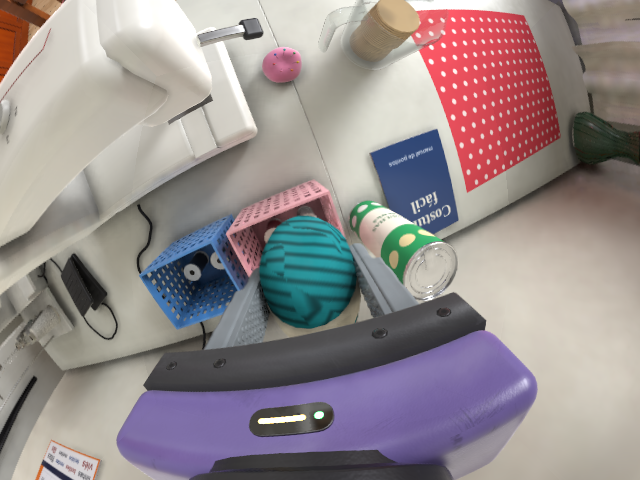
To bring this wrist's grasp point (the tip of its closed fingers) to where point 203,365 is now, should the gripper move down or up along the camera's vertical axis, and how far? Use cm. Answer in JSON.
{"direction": "down", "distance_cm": 1.8}

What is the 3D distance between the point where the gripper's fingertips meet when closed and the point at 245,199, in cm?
24.8

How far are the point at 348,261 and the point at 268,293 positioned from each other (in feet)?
0.169

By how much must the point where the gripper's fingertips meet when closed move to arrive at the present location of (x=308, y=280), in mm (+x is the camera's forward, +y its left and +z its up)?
(-57, -1, 2)

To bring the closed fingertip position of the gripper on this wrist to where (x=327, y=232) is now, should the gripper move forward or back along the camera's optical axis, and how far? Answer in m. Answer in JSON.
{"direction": "back", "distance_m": 0.030}

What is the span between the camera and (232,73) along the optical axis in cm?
25.0

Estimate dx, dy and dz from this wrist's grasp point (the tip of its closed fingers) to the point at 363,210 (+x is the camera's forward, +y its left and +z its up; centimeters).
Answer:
(19.4, -7.7, 7.0)

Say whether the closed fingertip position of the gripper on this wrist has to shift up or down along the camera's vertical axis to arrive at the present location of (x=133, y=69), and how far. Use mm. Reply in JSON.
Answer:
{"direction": "up", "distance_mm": 115}

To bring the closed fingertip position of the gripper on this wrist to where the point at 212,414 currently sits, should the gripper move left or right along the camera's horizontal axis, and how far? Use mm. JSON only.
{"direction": "left", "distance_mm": 19}

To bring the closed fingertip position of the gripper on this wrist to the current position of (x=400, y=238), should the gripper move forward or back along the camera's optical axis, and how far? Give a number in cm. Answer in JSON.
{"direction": "forward", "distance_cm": 7.3}

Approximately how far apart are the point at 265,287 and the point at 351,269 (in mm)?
53

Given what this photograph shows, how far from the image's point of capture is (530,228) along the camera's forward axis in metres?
0.383

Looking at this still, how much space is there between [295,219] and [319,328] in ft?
0.262

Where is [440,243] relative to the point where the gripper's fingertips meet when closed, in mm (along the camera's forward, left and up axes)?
(36, -127, 20)

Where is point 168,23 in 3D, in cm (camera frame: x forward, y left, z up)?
(8.2, 9.0, 12.9)

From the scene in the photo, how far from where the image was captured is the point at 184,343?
1.538 ft

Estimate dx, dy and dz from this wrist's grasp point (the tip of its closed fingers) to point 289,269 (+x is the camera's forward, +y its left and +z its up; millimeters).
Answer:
(-51, 9, 7)

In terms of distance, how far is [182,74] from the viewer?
0.398ft

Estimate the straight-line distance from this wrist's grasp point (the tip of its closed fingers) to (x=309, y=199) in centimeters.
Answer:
11.1

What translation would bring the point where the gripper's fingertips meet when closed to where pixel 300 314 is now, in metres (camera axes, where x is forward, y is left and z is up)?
(-0.058, 0.003, -0.017)
